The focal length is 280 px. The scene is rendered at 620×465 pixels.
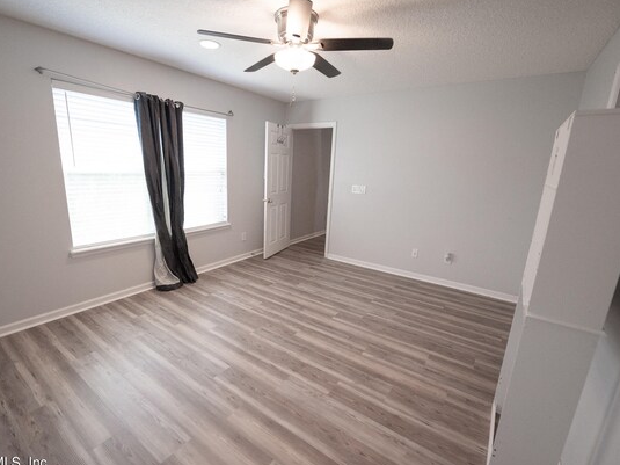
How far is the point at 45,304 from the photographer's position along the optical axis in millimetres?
2326

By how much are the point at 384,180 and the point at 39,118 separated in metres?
3.70

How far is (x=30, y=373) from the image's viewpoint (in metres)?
1.74

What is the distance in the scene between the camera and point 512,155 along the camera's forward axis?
10.7 feet

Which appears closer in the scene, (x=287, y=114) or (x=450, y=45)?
(x=450, y=45)

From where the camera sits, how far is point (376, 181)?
4098 mm

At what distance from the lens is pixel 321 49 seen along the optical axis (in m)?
1.84

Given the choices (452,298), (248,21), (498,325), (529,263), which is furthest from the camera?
(452,298)

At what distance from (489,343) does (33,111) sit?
13.8ft

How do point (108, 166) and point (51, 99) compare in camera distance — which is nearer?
point (51, 99)

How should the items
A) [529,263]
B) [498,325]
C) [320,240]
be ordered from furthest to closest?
[320,240] > [498,325] > [529,263]

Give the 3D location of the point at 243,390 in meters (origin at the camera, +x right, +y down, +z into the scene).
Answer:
(-0.43, 1.02, 1.79)

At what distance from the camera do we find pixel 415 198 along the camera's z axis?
3845mm

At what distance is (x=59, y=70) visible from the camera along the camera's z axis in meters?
2.22

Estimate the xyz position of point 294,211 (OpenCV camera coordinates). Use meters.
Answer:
(-0.31, -0.39, 5.42)

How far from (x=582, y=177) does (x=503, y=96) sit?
2.77m

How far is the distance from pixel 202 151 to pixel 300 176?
7.40 ft

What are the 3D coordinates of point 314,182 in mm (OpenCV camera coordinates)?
(64, -1019, 5912)

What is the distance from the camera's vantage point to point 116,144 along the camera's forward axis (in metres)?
2.65

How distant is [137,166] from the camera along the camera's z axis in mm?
2842

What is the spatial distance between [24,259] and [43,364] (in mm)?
927

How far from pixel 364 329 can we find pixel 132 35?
10.4ft

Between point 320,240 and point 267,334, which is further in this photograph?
point 320,240
